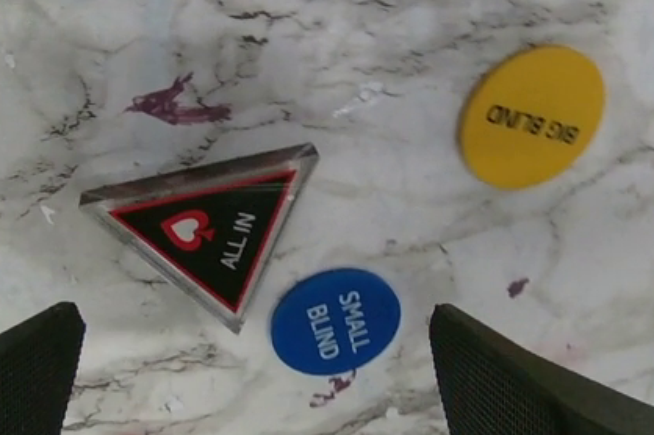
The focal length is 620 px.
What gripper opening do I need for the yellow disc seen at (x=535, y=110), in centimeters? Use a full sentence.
The real width of the yellow disc seen at (x=535, y=110) is roughly 4.8 cm.
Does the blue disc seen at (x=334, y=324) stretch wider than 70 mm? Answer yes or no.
No
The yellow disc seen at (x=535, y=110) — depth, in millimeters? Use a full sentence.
The yellow disc seen at (x=535, y=110) appears at a camera distance of 191 mm.
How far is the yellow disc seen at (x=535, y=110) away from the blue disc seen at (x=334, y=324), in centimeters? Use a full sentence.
The vector from the yellow disc seen at (x=535, y=110) to the blue disc seen at (x=334, y=324) has a length of 10.0 cm.
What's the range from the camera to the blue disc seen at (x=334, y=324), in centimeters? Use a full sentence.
Relative to the camera, the blue disc seen at (x=334, y=324) sits at a depth of 22.5 cm.
